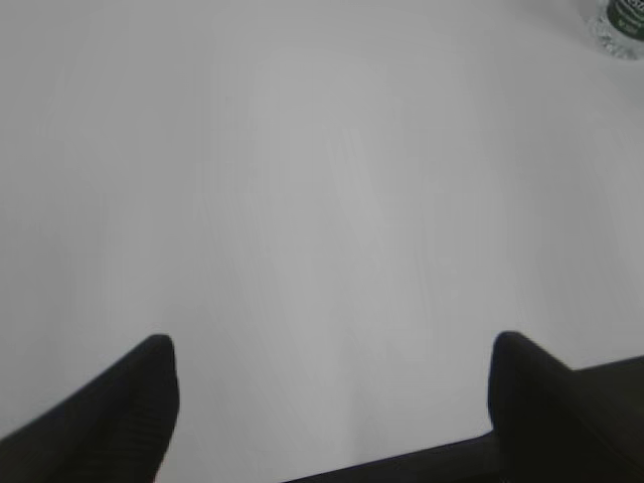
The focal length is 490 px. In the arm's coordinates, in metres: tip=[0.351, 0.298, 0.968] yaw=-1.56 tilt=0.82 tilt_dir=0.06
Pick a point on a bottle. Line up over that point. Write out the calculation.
Bottle: pixel (616, 27)
Going straight down, the gripper lands at: (344, 427)
Error right in the image ≈ 0.223 m
Error up in the image ≈ 0.302 m
Image right, in the arm's axes = (cos(yaw), sin(yaw)) = (cos(-1.56), sin(-1.56)) = (0.011, -1.000)
Image up, in the arm's axes = (-sin(yaw), cos(yaw)) = (1.000, 0.011)
Move = error right × image right + error up × image up = 0.223 × (0.011, -1.000) + 0.302 × (1.000, 0.011) = (0.304, -0.220) m
Target = tip + move = (0.351, 0.298) + (0.304, -0.220) = (0.655, 0.078) m
Distance to move = √(0.304² + (-0.220)²) = 0.375 m
Lined up before moving (within 0.02 m)? 0.375 ≥ 0.02, so no
